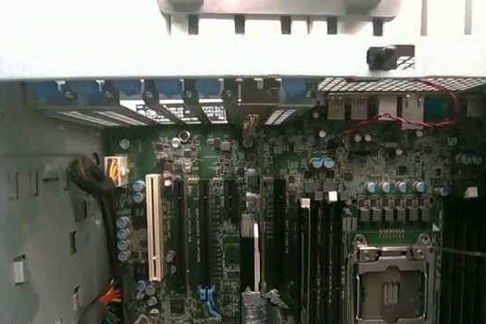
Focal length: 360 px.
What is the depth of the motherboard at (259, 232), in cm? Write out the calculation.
Real span ≈ 27.1 cm
Endpoints: (118, 239), (443, 223)
Span in pixels = √((443 - 118)² + (239 - 223)²) = 325 px
Distance from the camera = focal length · real span / span in pixels = 360 · 27.1 / 325 = 30.0 cm
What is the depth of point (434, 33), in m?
0.312
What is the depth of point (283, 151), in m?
0.297
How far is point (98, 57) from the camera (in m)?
0.142
